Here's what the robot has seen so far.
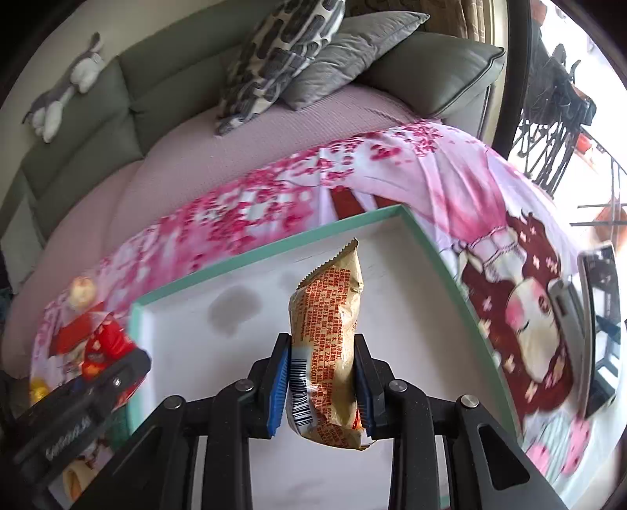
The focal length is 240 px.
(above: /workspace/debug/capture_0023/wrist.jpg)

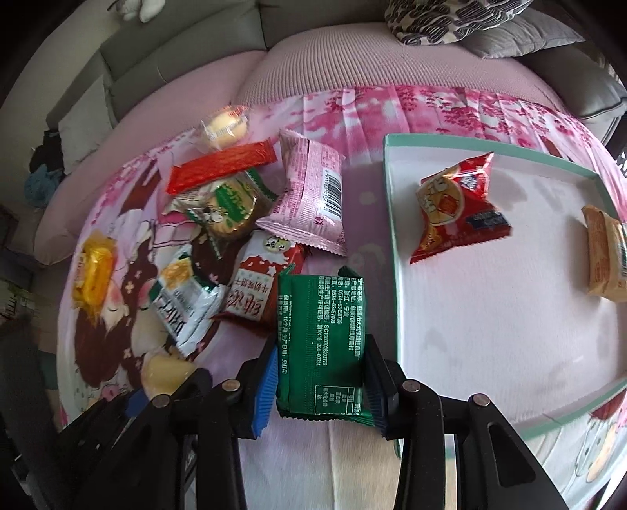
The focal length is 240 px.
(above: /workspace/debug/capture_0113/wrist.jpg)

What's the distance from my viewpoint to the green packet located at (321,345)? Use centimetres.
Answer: The camera is 10.3 centimetres from the green packet located at (321,345).
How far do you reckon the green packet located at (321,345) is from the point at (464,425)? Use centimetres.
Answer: About 6.9 centimetres apart.
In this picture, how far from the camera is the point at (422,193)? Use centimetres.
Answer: It's roughly 13.5 centimetres from the lens.
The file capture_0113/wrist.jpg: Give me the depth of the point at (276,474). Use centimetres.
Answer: 12.8 centimetres from the camera.
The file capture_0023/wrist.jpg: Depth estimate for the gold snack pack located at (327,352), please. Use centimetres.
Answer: It's about 9.5 centimetres away.
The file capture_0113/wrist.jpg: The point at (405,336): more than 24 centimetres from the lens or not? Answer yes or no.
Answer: no
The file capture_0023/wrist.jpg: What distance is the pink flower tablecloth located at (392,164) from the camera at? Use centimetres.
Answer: 27.7 centimetres, roughly.
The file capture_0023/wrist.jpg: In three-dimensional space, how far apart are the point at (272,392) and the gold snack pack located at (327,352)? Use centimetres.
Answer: Around 2.9 centimetres.
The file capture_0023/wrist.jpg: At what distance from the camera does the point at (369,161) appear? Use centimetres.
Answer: Close to 28.8 centimetres.
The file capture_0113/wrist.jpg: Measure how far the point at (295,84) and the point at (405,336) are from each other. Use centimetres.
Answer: Close to 40.0 centimetres.
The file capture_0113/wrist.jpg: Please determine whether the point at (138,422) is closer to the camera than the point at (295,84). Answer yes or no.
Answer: yes
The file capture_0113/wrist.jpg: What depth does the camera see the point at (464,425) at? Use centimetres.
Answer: 6.0 centimetres from the camera.
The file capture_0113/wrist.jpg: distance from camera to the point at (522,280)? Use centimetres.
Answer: Around 13.5 centimetres.
